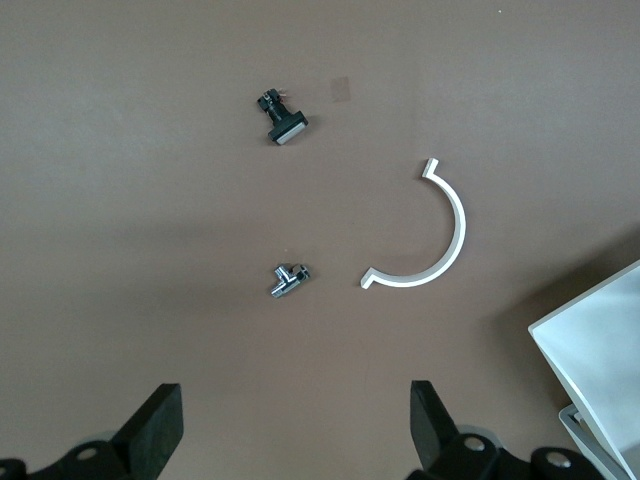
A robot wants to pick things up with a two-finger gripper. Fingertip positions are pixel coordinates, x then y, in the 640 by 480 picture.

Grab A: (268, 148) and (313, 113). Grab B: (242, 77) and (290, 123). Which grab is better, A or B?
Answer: A

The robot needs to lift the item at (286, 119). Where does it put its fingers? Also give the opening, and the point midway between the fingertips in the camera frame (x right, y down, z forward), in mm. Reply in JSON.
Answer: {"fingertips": [[257, 91], [301, 140]], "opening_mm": 84, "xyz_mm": [-57, -166, 502]}

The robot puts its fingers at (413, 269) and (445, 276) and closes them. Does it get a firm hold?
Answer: No

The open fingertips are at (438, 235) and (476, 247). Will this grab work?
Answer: Yes

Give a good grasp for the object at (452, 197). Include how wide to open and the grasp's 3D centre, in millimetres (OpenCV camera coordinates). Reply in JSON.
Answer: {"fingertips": [[440, 247], [460, 257]], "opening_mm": 32, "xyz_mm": [176, 11, 535]}

